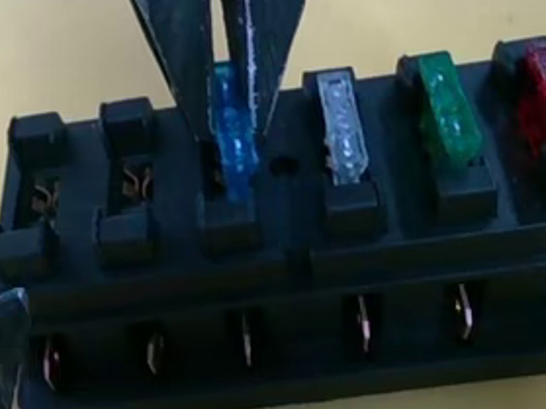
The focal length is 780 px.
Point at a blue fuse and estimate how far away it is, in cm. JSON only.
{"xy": [231, 122], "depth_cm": 10.7}
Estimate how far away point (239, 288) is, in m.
0.110
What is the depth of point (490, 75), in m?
0.124
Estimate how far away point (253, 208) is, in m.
0.107
